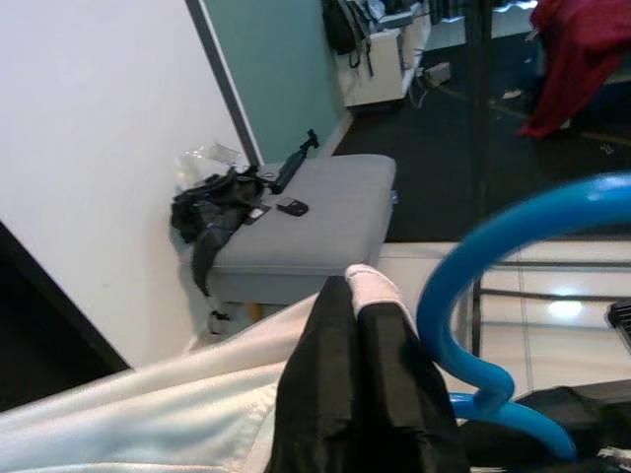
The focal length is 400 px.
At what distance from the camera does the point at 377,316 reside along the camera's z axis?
2.91 inches

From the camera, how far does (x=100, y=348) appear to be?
2.885ft

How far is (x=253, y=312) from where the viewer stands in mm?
1263

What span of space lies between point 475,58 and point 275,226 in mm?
592

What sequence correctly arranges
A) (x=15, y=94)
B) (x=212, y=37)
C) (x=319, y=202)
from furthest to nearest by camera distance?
(x=212, y=37) > (x=319, y=202) > (x=15, y=94)

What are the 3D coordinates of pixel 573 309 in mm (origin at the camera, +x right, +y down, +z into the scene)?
(681, 208, 1074)

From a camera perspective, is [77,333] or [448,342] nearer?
[448,342]

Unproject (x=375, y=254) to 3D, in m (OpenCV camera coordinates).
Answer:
(0.150, 0.059, 1.099)

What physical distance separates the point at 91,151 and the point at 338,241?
58.9cm

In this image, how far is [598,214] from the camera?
68 mm

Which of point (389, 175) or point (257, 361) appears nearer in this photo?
point (257, 361)

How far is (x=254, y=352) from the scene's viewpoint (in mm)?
103

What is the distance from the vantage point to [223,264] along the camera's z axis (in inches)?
40.13

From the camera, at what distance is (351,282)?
9.9 centimetres

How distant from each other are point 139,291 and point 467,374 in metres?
1.033

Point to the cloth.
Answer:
(168, 413)

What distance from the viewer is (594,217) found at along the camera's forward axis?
0.224 ft

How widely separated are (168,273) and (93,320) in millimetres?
231
